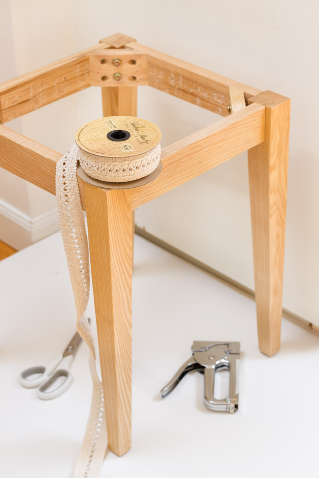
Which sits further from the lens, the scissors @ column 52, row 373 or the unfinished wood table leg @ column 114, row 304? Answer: the scissors
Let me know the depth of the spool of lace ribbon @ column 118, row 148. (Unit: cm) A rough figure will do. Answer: roughly 110 cm
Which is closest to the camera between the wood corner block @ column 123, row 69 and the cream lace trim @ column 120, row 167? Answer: the cream lace trim
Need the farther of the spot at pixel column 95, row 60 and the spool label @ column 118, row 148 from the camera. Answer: the spot at pixel column 95, row 60
